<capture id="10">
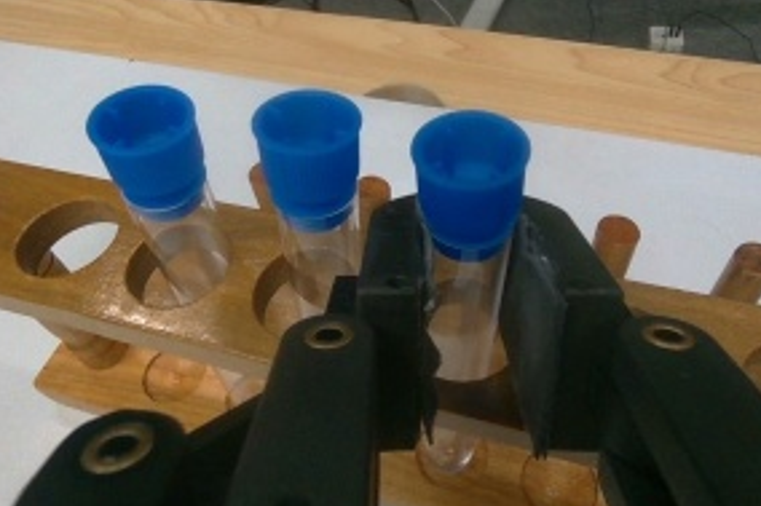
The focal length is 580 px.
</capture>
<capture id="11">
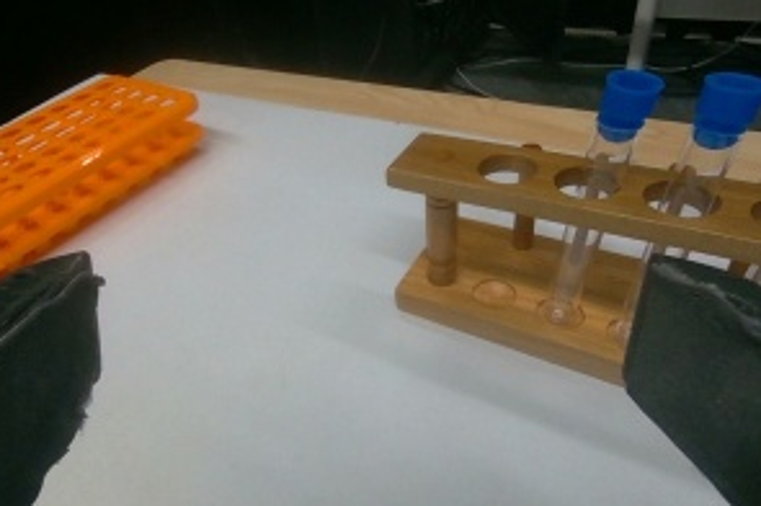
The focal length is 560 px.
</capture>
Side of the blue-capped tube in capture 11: right.
